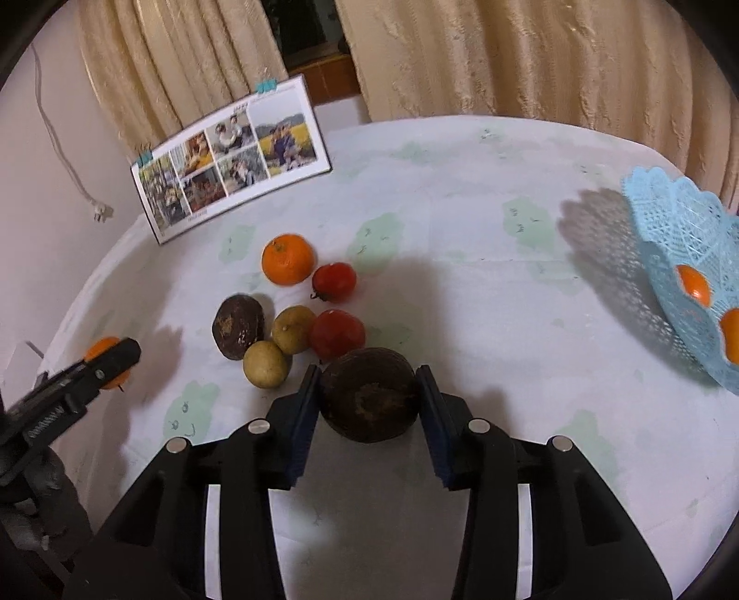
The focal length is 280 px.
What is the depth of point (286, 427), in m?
0.08
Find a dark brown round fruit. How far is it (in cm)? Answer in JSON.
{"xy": [370, 400], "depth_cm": 9.9}
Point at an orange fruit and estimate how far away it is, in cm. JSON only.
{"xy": [288, 259], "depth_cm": 18.7}
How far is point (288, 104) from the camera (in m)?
0.29
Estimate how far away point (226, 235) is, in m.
0.30
